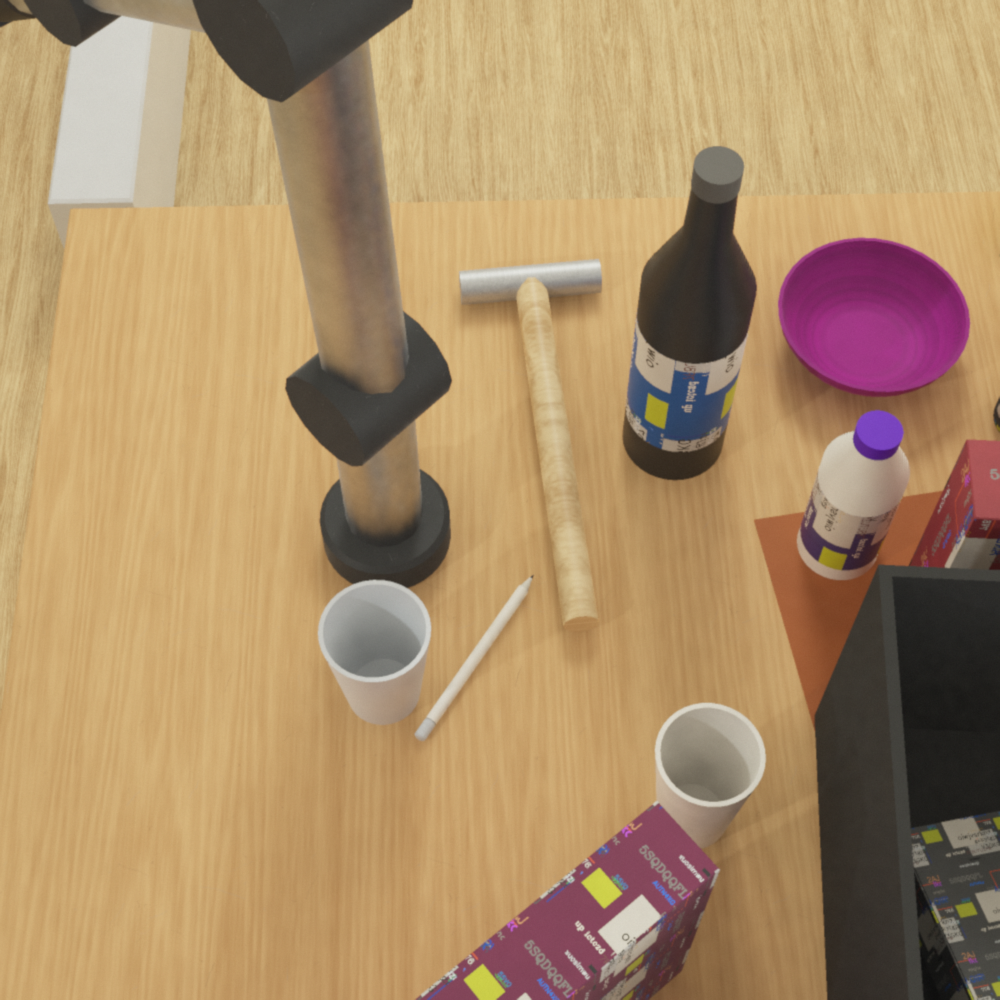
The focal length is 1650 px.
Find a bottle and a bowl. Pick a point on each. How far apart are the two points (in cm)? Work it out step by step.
Bottle: pixel (854, 498), depth: about 108.3 cm
Bowl: pixel (873, 316), depth: about 128.8 cm
Offset across the image: about 15.4 cm
Depth offset = 128.8 - 108.3 = 20.5 cm
Straight-line distance = sqrt(offset across the image^2 + depth offset^2) = sqrt(15.4^2 + 20.5^2) = 25.6 cm
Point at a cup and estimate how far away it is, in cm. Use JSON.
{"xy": [377, 647], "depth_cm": 112.8}
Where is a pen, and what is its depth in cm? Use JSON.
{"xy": [472, 661], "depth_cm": 113.5}
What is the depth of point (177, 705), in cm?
112.7
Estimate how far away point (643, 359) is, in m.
1.116
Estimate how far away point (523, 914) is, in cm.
84.5
